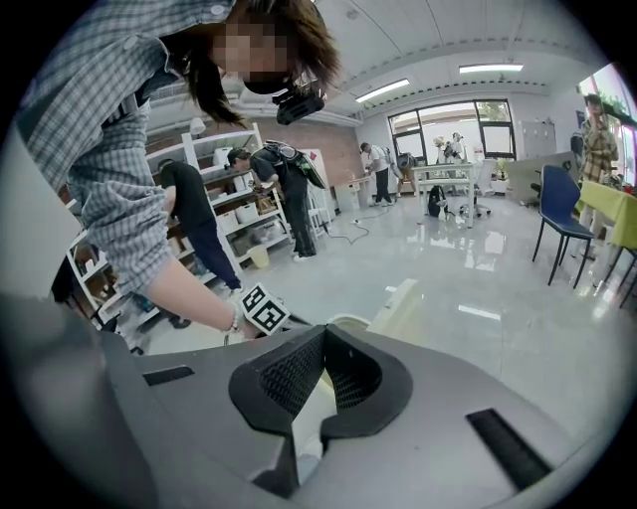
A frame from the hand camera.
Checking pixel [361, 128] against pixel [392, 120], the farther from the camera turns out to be pixel [361, 128].
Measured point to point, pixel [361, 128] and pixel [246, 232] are 4.78 meters apart.
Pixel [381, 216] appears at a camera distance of 2.68 meters.
